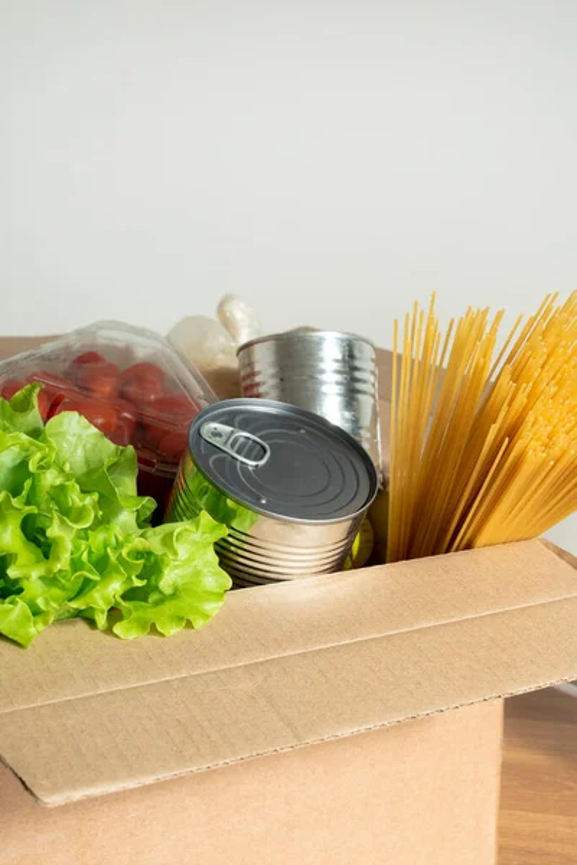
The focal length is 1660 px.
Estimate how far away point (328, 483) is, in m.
0.66
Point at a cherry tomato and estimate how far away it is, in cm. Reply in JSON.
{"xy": [91, 413], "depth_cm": 73.0}
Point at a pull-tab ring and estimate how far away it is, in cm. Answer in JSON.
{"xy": [235, 443], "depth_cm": 65.8}
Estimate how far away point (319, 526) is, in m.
0.63
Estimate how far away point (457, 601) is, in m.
0.63
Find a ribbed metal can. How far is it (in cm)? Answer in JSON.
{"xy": [274, 489], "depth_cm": 64.0}
